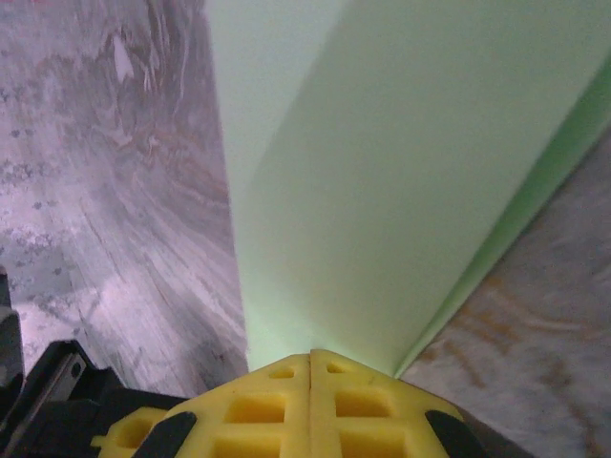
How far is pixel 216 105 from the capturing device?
0.334ft

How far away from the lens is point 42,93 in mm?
333

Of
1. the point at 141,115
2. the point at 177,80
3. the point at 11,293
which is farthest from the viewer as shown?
the point at 11,293

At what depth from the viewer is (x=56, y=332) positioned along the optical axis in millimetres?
640

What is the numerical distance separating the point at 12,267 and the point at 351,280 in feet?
2.313

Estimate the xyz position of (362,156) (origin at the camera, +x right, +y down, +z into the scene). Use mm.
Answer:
(10, -13, 67)

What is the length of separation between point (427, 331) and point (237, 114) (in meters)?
0.068

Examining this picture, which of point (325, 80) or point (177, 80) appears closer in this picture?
point (325, 80)

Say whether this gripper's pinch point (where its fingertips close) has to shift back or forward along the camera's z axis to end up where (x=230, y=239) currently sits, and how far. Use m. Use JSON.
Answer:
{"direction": "forward", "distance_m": 0.023}

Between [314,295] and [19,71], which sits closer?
[314,295]

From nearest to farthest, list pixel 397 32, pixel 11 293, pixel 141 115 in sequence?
pixel 397 32, pixel 141 115, pixel 11 293

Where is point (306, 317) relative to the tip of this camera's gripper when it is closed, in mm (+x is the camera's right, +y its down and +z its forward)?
(-1, -13, 1)

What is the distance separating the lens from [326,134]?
72 millimetres

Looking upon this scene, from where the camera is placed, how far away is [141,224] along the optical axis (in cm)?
19.0

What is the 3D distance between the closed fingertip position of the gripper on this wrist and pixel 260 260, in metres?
0.033

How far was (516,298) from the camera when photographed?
0.171ft

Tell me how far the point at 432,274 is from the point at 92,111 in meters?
0.217

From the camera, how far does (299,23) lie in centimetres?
7.0

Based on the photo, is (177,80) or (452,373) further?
(177,80)

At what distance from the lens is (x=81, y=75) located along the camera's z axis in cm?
20.6

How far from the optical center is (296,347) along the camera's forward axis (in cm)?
10.3

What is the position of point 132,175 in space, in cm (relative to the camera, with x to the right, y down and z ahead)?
(-8.5, -2.6, 18.1)

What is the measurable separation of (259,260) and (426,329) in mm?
53

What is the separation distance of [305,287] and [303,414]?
33 mm

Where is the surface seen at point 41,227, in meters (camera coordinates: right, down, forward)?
(-0.438, -0.003, 0.610)

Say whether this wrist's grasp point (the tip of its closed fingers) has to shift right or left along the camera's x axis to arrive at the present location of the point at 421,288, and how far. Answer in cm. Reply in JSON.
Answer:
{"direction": "right", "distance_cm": 1.9}

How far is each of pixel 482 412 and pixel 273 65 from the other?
7.7 centimetres
